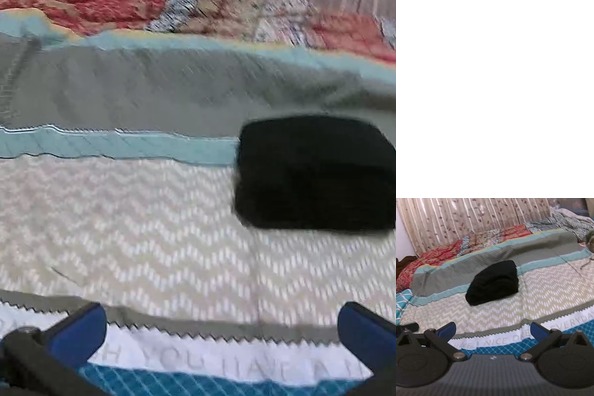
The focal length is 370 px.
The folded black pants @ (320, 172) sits 16.2 inches from the camera.
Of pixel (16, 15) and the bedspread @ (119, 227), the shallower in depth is the bedspread @ (119, 227).
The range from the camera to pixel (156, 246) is 15.5 inches.
